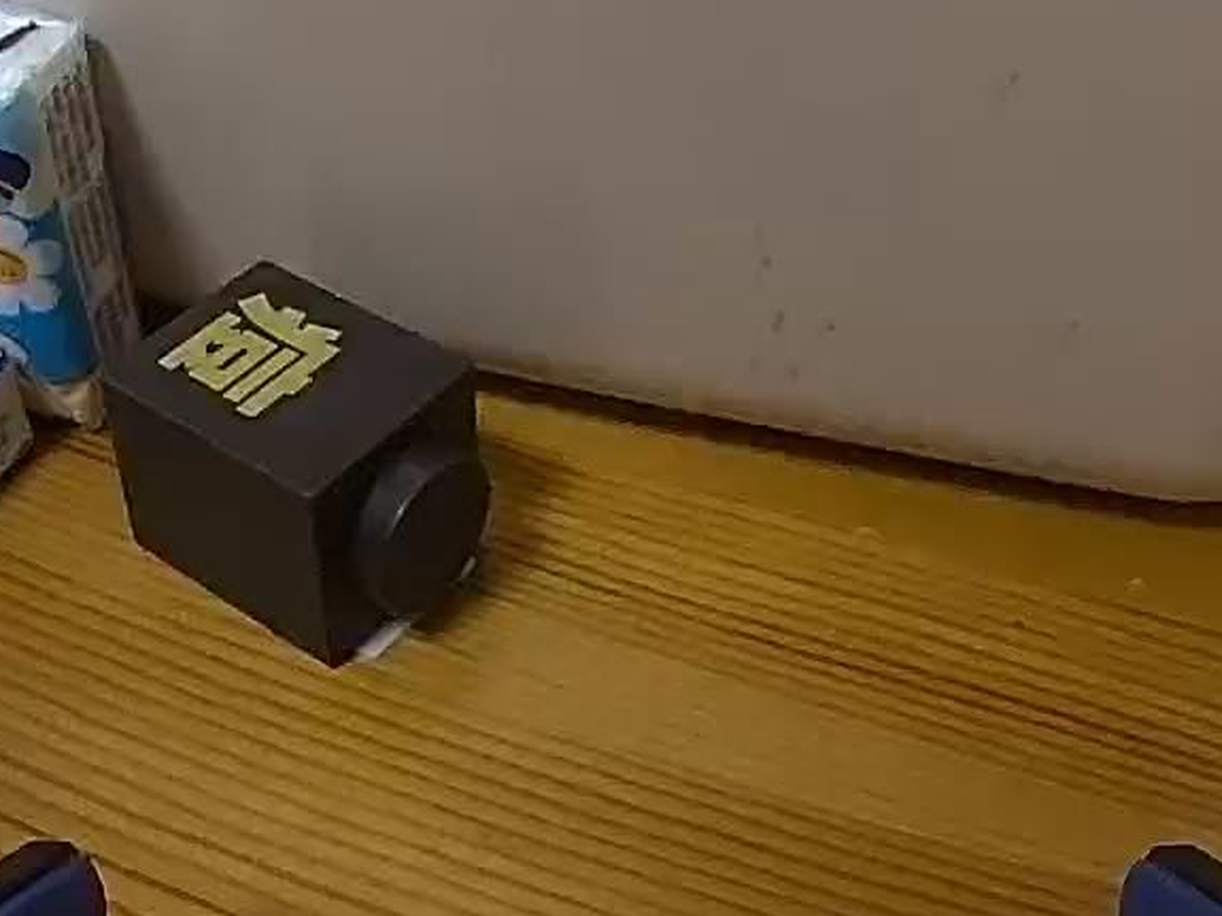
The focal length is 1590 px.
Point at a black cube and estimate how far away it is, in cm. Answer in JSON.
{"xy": [300, 449], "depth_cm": 19.1}
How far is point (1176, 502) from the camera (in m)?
0.228
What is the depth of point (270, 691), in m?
0.203
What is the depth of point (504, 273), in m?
0.220
